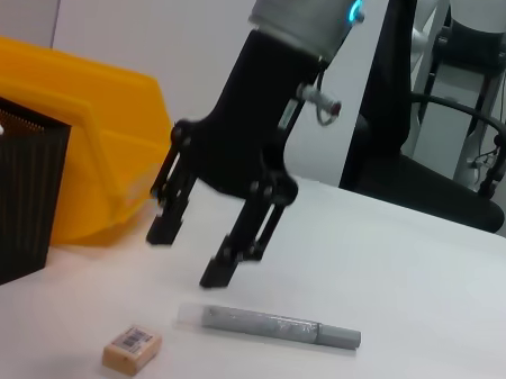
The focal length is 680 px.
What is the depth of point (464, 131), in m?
2.63
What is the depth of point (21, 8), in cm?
84.0
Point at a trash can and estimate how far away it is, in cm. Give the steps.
Pixel: (20, 162)
Endpoints: (23, 107), (23, 276)
Span in the image = 276 - 107 = 169 px
True span ≈ 11.8 cm
Distance from the camera = focal length * true span / span in the image = 680 * 11.8 / 169 = 47.5 cm
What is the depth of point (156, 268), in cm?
53.8
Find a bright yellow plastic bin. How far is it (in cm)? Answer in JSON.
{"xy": [114, 106], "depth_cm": 63.8}
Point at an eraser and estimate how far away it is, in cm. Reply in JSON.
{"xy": [136, 345], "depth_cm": 41.4}
